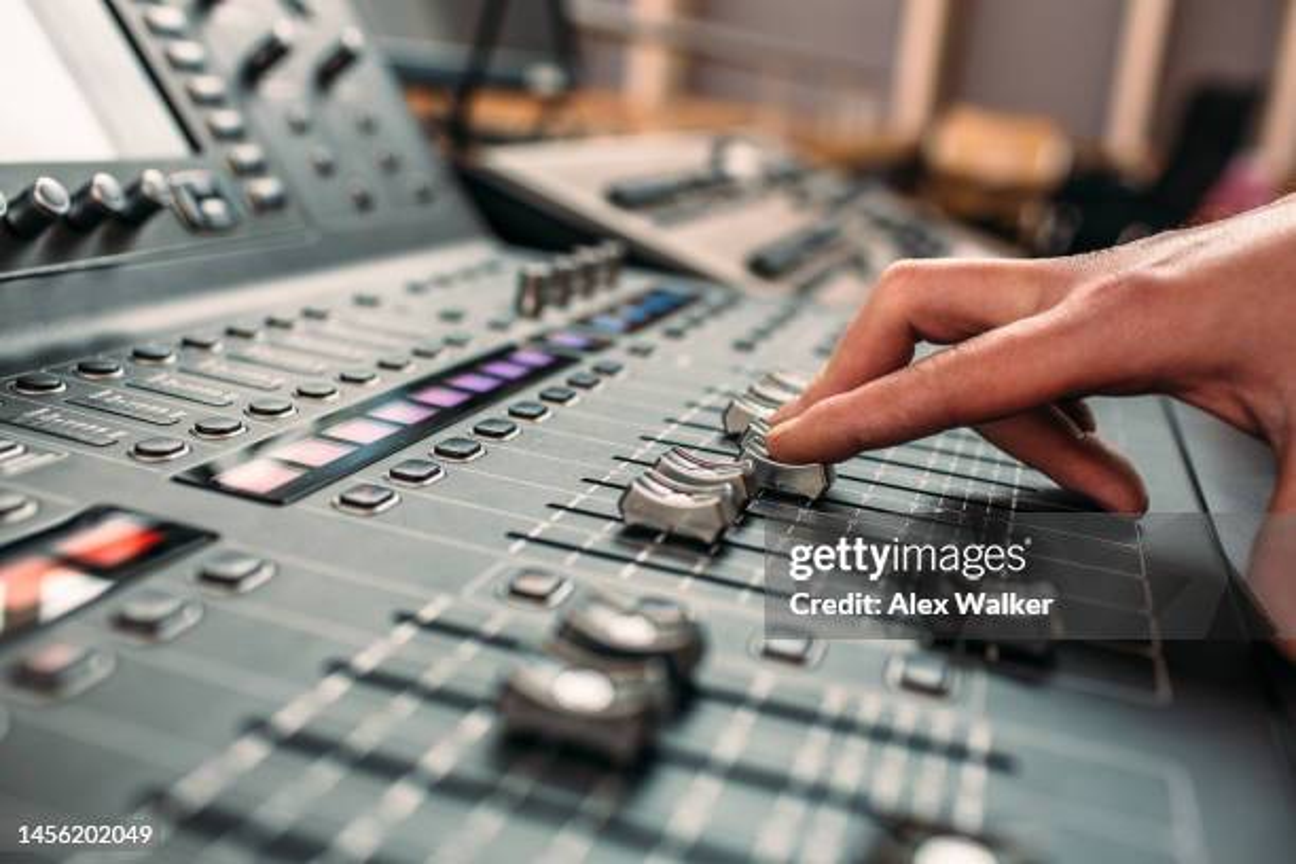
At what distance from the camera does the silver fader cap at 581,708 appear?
251 mm
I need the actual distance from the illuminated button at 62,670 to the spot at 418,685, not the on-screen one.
49 mm
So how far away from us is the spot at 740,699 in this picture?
264 mm
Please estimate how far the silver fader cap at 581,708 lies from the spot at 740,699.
26 mm
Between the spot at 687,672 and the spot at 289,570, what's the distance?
64 mm
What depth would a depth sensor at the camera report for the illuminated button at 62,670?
254 mm
